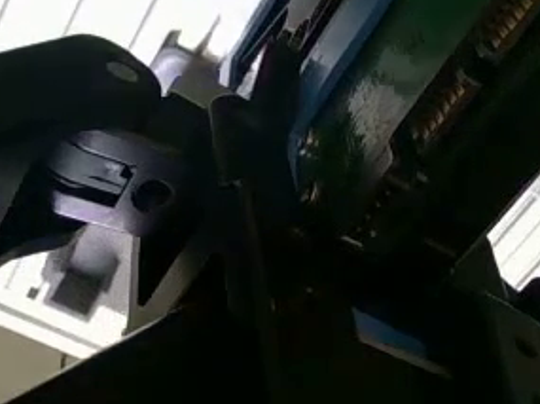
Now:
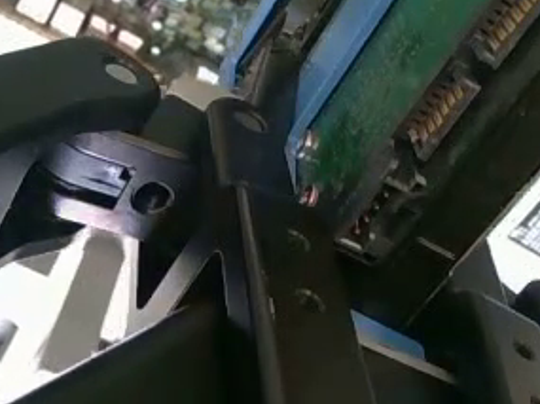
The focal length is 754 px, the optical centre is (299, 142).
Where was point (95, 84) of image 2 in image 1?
on the gripper
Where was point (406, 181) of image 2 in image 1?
moved
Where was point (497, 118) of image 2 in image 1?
moved
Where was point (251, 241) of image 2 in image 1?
on the gripper
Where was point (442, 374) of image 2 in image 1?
on the gripper
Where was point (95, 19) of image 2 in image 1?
out of view
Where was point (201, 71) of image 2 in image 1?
out of view
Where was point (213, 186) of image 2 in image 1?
on the gripper
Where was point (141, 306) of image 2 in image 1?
on the gripper
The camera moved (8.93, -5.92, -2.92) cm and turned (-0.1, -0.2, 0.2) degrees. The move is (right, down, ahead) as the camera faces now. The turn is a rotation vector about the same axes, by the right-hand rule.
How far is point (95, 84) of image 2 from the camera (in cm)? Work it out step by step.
Match in image 1: it moves with the camera, so can't triangulate
Estimated depth ≈ 10.5 cm
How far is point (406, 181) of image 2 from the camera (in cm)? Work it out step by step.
Match in image 1: it moved, so can't triangulate
Estimated depth ≈ 10.6 cm
